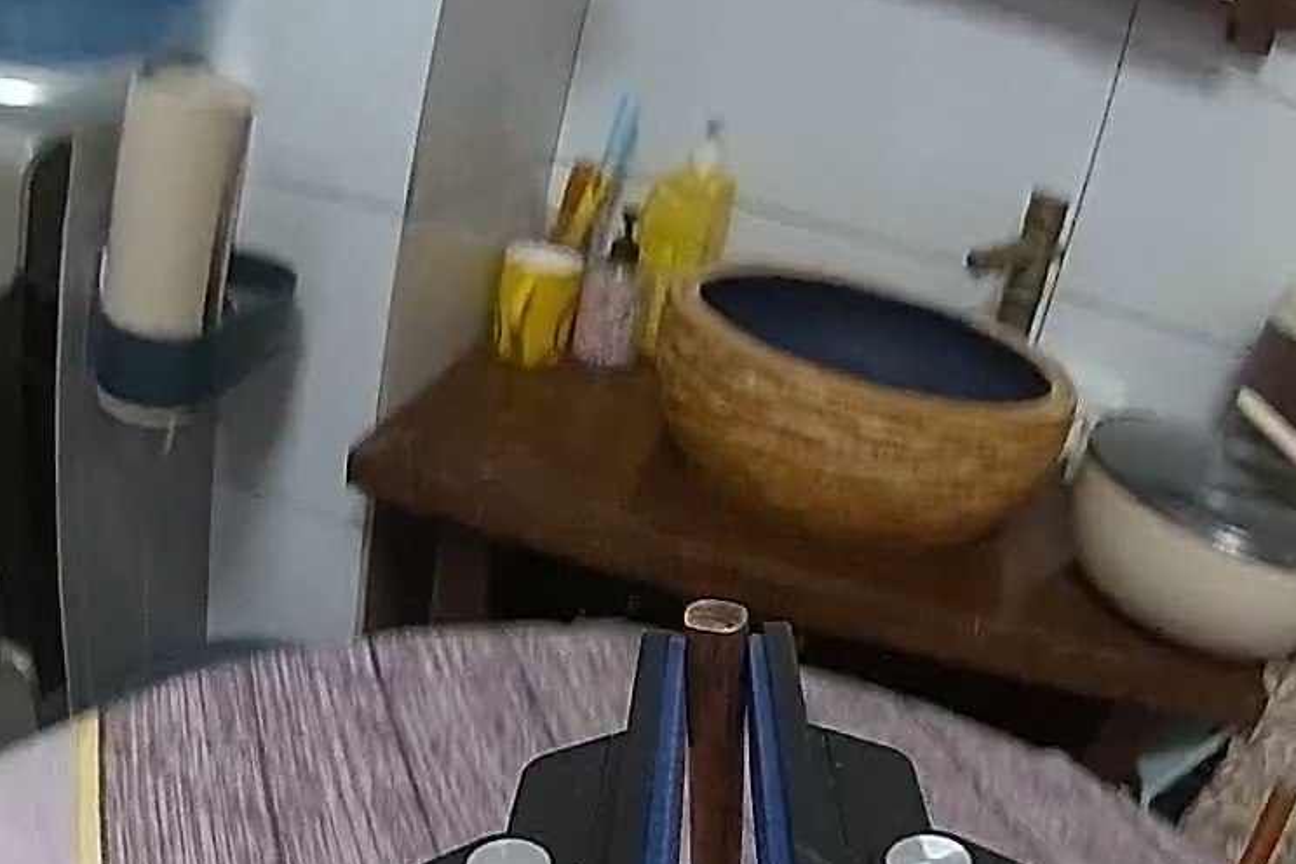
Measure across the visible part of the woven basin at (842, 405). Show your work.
Physical size ≈ 33.9 cm
Opposite edges: (657, 356), (1049, 466)
Apparent size = √((1049 − 657)² + (466 − 356)²) = 407 px
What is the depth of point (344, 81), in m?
0.801
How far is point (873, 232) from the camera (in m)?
1.174
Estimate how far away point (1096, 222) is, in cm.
113.3
